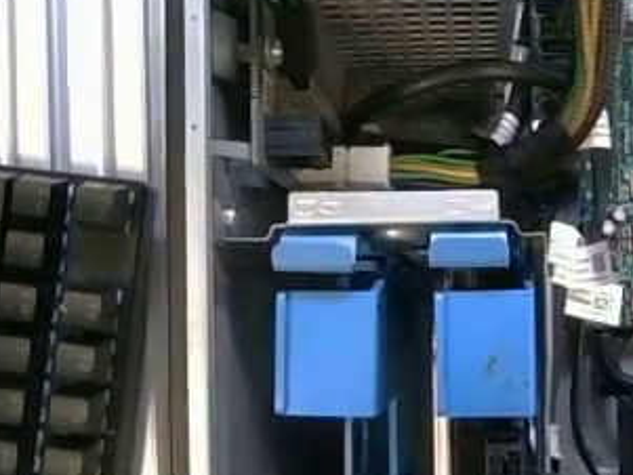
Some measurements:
What's the distance to the spot at (585, 30) from the camera position?
Answer:
Measured from the camera, the spot at (585, 30) is 23.1 cm away.
Is the spot at (594, 421) further back in the scene than the spot at (482, 7)?
Answer:
yes
camera to the spot at (627, 43) distance pls
Answer:
The camera sees the spot at (627, 43) at a depth of 30.3 cm.
Depth order question: does the spot at (263, 434) come after the spot at (22, 217) going away from the camera?
Answer:
no
